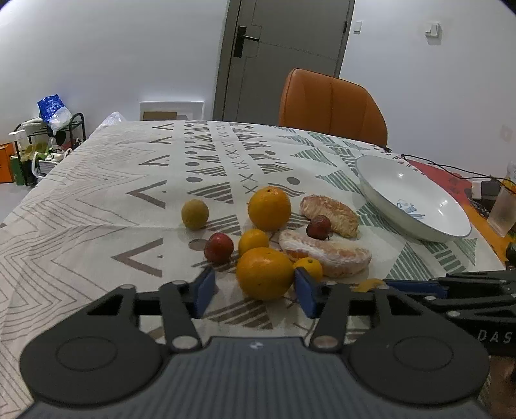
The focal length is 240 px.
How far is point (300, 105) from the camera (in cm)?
69.2
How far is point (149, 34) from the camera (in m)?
1.12
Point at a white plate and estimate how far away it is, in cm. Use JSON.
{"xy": [414, 202], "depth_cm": 33.0}
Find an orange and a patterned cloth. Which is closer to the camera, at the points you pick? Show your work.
Orange: at (264, 271), depth ≈ 14.8 cm
Patterned cloth: at (101, 224), depth ≈ 18.8 cm
Depths: 14.8 < 18.8
Closer to the camera: orange
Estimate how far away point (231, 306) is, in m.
0.15
